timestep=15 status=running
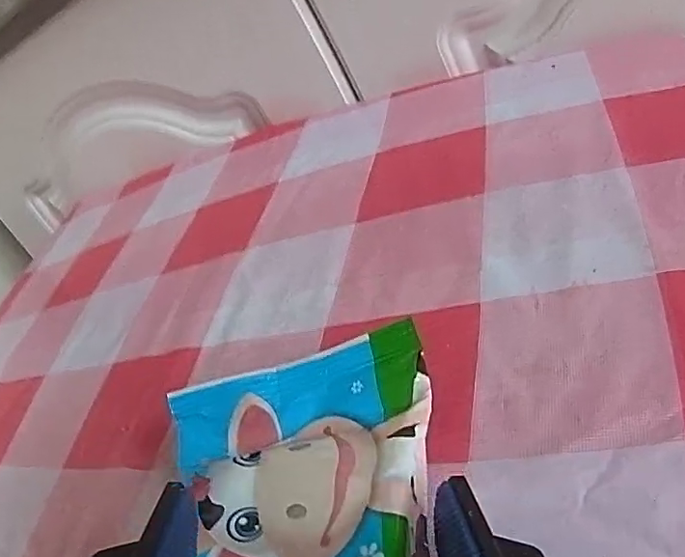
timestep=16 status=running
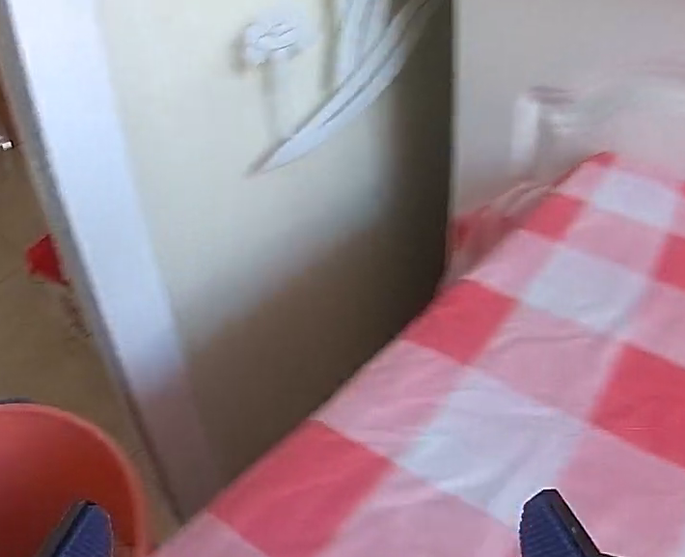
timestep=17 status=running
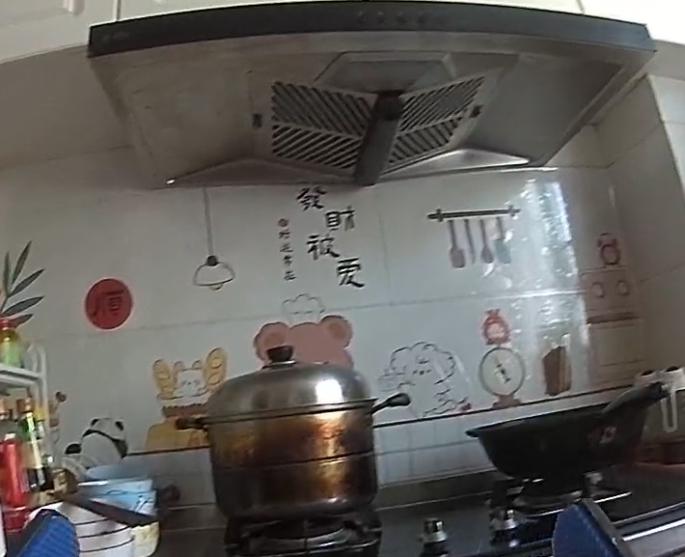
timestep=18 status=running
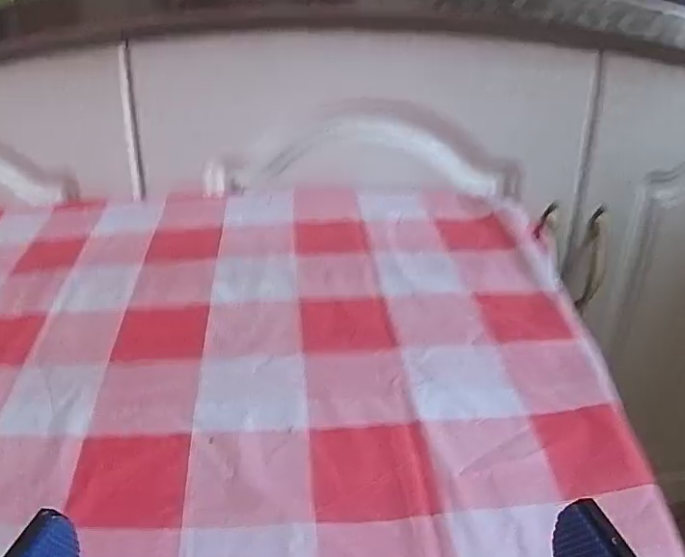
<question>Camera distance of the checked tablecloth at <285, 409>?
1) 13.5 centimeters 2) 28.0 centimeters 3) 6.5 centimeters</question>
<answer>2)</answer>
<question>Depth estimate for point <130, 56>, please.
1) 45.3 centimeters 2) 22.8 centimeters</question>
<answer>1)</answer>
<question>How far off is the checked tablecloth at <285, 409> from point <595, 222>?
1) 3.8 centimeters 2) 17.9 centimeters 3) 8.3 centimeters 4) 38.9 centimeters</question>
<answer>4)</answer>
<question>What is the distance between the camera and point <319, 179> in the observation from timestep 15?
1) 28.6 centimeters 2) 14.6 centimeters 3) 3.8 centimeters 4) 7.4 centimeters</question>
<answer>1)</answer>
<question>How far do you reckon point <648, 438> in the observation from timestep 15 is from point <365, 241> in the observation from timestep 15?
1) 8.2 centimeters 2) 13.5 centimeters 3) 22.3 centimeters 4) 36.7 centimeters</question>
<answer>2)</answer>
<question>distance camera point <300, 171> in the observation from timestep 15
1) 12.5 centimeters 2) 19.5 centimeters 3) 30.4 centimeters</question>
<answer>3)</answer>
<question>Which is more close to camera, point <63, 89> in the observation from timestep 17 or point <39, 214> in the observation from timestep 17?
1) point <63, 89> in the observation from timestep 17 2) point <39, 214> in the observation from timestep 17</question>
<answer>1)</answer>
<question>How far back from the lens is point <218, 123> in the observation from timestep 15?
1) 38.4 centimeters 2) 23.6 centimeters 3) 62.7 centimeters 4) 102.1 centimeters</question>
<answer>1)</answer>
